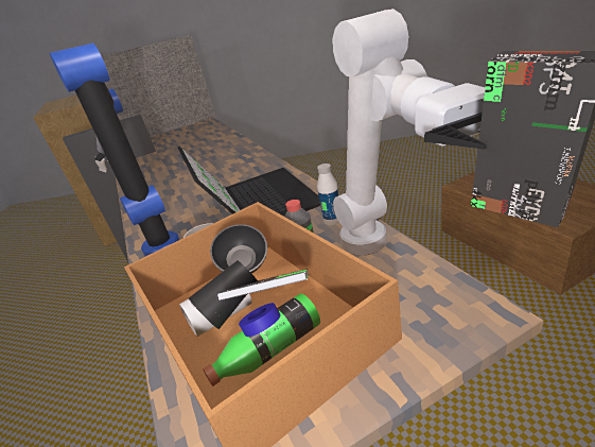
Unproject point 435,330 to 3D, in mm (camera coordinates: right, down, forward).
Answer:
(217, 169, 592)

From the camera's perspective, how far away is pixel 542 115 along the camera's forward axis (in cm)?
35.9

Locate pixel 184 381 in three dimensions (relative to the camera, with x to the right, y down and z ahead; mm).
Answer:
(-183, 254, 600)

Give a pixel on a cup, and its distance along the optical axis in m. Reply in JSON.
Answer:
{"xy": [217, 285], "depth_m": 0.580}

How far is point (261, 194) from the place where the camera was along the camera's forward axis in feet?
3.649

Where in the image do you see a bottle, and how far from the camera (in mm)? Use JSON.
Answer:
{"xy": [266, 343], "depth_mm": 568}

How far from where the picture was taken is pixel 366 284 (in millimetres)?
591

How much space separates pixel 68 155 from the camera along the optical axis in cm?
224.8

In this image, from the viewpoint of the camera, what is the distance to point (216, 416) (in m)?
0.410

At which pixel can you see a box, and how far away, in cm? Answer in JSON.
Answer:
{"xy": [537, 131], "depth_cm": 36.9}

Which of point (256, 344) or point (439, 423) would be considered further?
point (439, 423)

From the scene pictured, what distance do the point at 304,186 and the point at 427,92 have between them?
2.086 ft

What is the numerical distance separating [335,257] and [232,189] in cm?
63.6

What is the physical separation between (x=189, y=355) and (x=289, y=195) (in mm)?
552

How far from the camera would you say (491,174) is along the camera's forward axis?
42.3 centimetres

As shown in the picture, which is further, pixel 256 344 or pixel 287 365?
pixel 256 344

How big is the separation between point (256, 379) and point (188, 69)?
1.930 m

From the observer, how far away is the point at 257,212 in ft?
2.725

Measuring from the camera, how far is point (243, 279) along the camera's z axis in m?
0.587

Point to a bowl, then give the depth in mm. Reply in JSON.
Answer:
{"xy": [239, 247], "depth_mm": 738}

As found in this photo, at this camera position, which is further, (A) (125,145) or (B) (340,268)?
(A) (125,145)
